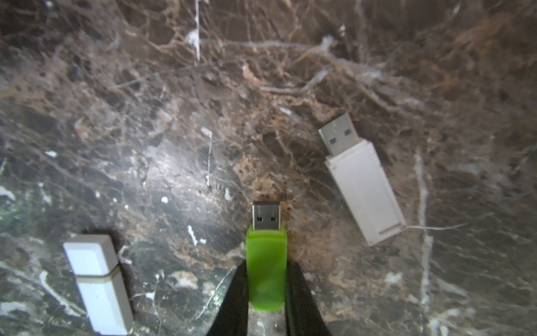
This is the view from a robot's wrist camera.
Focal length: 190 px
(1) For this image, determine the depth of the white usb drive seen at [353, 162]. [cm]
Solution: approx. 7.3 cm
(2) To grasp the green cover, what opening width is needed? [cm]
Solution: approx. 1.8 cm
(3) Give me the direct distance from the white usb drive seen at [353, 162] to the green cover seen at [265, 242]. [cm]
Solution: approx. 4.8 cm
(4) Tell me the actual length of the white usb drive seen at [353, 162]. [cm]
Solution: approx. 5.3 cm
